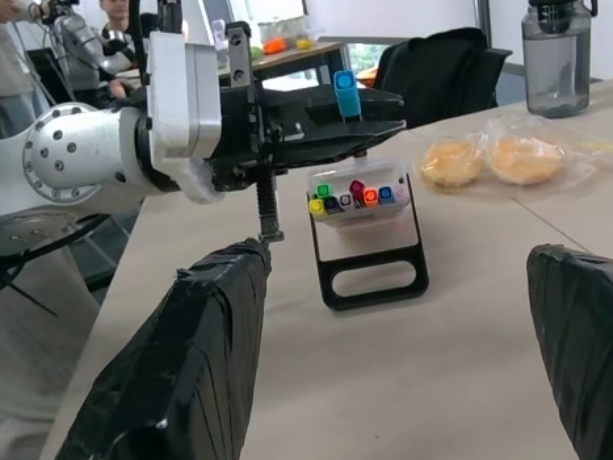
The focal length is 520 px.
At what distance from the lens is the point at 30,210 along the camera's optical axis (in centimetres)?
29.0

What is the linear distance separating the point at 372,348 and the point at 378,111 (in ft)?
0.493

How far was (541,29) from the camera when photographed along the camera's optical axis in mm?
621

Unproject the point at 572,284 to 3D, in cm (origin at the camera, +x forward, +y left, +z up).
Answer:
(7.8, -4.2, -0.9)

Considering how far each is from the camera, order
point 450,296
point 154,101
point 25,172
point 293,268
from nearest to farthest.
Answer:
1. point 154,101
2. point 25,172
3. point 450,296
4. point 293,268

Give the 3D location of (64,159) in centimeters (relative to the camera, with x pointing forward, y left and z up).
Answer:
(28.0, 12.7, 3.7)

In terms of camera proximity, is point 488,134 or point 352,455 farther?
point 488,134

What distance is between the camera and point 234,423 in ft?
0.248

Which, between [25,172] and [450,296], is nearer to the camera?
[25,172]

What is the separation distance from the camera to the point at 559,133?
1.925ft

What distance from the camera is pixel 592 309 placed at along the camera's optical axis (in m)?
0.071

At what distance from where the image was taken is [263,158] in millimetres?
279

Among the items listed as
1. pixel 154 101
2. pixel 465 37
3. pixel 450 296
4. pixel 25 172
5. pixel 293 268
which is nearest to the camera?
pixel 154 101

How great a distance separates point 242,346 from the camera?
8.2cm

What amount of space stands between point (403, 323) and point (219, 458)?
0.291m

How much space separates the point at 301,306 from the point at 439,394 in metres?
0.143

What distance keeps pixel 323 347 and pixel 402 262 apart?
96 millimetres

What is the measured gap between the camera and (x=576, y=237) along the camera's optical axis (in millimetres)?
385

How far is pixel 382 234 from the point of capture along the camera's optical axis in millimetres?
381

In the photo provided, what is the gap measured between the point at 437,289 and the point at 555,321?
29.5 centimetres

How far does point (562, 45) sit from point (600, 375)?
66.0 cm

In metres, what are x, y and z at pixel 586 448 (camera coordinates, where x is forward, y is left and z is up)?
(0.073, -0.041, -0.032)

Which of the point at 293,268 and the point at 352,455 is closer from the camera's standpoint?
the point at 352,455
